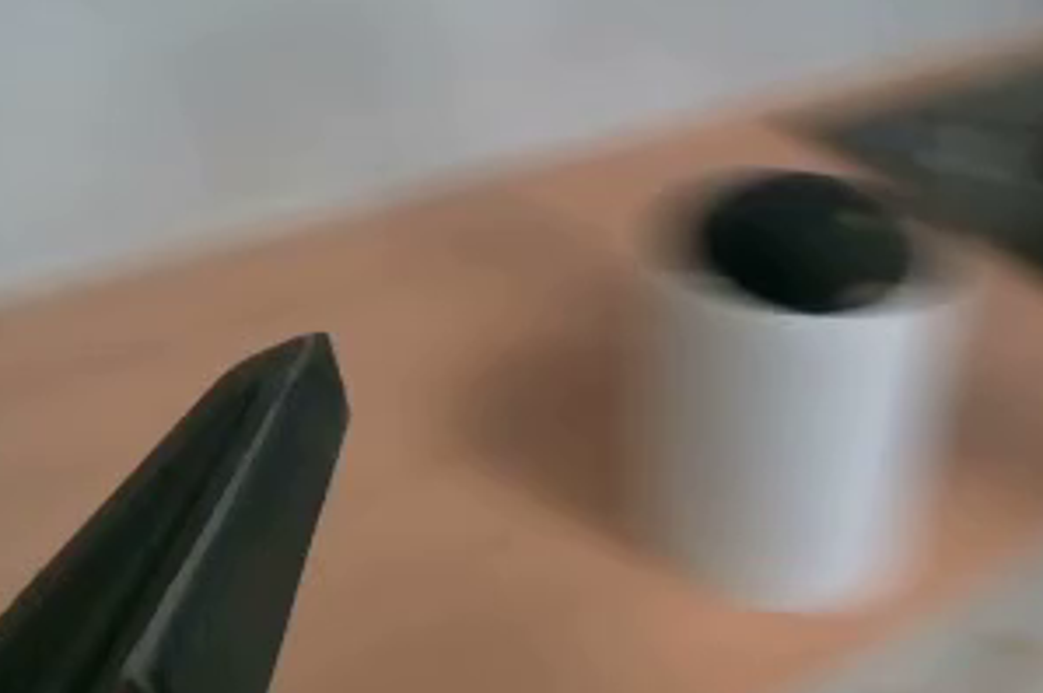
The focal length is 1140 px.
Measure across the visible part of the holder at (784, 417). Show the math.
Actual size ~ 22.5 cm
Edge pixels: (738, 595), (847, 179)
Apparent size = sqrt((847 - 738)**2 + (595 - 179)**2) = 430 px
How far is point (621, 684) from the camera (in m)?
0.580
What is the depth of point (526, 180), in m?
0.964
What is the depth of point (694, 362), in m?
0.527
